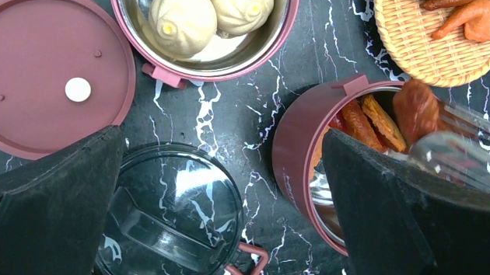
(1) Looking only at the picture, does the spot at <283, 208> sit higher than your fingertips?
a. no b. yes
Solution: a
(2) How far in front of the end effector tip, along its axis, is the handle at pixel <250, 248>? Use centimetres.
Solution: 1.2 centimetres
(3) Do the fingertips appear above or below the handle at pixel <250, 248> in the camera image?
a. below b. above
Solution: b
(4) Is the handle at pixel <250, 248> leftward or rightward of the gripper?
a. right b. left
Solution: a
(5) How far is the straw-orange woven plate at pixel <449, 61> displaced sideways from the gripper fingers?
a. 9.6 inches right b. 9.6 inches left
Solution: a
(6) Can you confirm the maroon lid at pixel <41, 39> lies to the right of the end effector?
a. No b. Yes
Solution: a
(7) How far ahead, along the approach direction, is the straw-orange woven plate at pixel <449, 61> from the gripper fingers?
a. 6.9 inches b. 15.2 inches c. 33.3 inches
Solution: a
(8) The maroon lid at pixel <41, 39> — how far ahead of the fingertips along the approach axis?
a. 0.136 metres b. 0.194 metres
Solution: a
